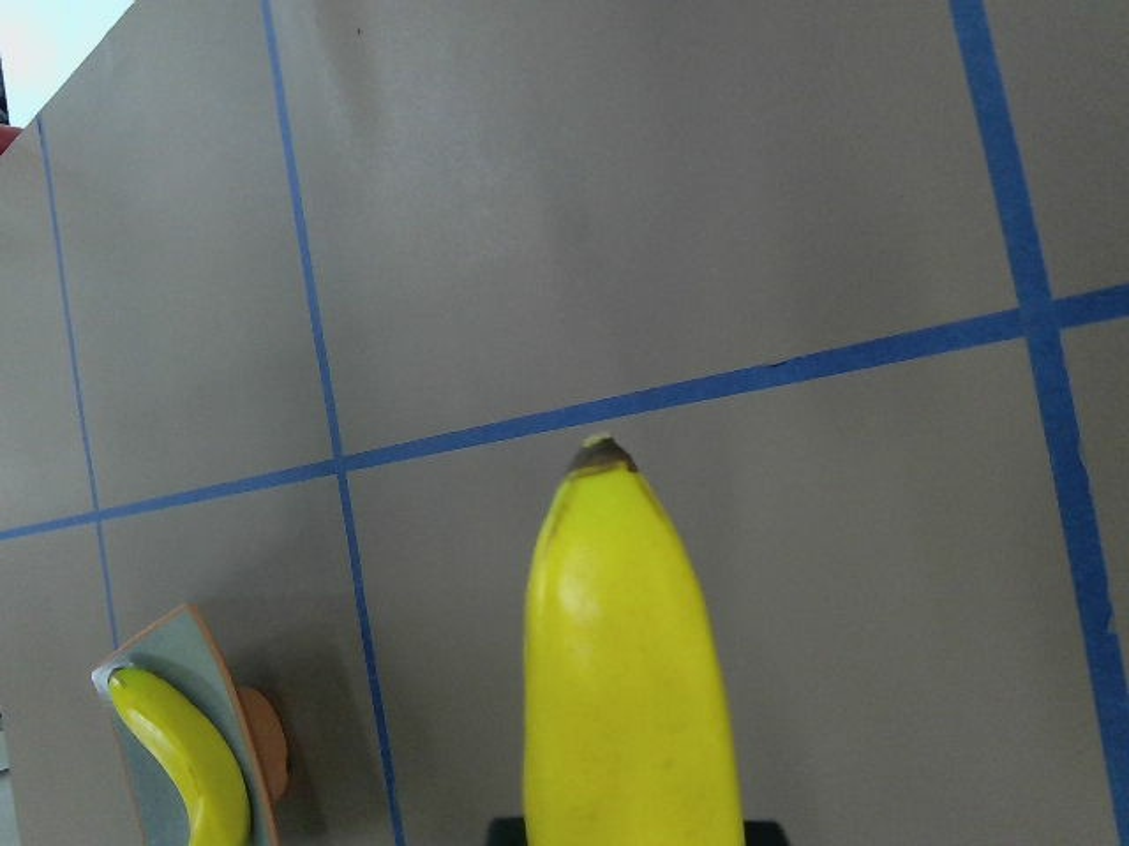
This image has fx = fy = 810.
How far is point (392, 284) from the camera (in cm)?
47.7
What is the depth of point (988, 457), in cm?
28.4
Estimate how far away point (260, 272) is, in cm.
56.3
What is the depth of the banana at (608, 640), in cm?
14.4
